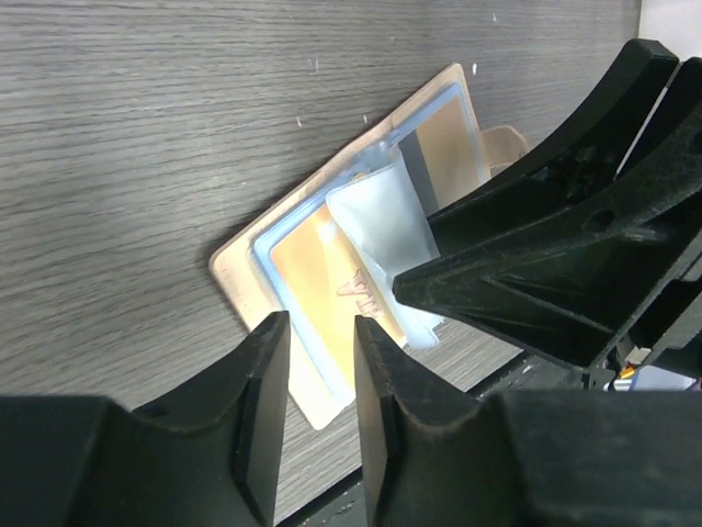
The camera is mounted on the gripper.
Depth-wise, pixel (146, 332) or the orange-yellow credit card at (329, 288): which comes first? pixel (146, 332)
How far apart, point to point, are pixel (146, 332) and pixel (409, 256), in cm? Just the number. 11.3
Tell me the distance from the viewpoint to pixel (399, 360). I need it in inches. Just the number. 4.0
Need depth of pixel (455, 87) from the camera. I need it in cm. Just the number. 23.4
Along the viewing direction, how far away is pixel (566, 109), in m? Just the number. 0.317
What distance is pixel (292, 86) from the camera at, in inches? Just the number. 6.9
